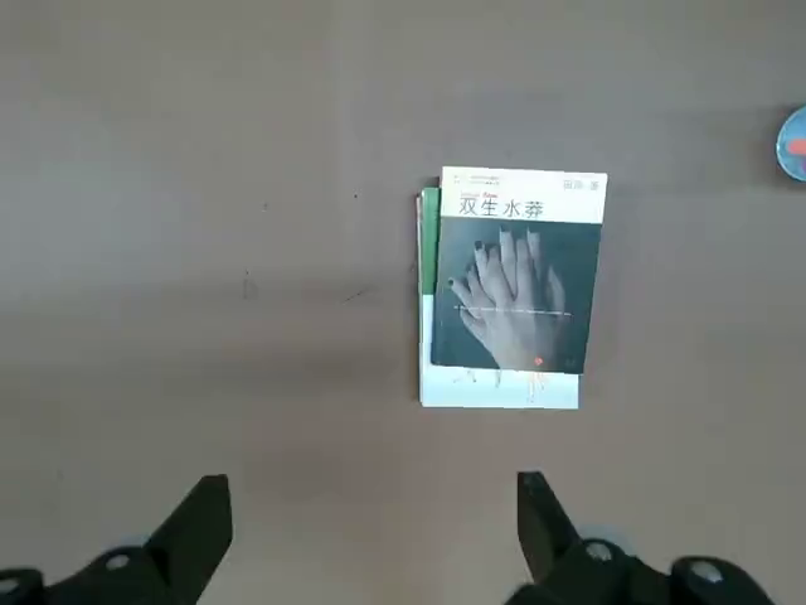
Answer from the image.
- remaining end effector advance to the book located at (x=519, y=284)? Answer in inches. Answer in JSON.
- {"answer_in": 14.3}
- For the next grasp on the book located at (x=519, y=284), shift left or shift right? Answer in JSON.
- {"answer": "right"}
